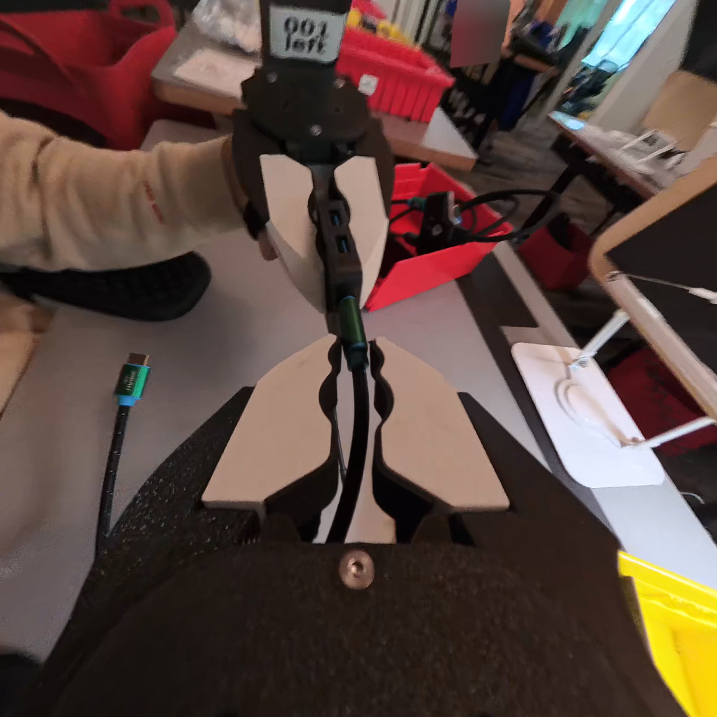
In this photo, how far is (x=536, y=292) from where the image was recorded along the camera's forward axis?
23.97 inches

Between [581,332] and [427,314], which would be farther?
[581,332]

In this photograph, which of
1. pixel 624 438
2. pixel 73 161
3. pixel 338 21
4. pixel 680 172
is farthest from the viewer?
pixel 680 172

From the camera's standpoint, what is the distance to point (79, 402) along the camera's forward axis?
0.285m

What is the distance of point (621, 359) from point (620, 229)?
66.07 inches

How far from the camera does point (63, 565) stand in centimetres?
22.0

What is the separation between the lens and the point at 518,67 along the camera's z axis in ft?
9.030

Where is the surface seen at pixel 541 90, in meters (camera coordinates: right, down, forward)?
(1.675, -2.451, 2.756)

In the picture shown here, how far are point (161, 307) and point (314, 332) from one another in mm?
179

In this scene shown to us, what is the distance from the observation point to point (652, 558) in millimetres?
343

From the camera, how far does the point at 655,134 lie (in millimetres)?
1522

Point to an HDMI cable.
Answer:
[359,427]

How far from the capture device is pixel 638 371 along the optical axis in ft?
4.491

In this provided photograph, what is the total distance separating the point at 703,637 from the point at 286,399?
46.0 cm

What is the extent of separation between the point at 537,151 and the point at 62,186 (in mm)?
5353

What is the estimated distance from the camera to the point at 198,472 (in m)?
0.068

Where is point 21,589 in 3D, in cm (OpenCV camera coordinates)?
(-23.4, 16.0, 20.8)

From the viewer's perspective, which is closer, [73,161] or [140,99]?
[73,161]
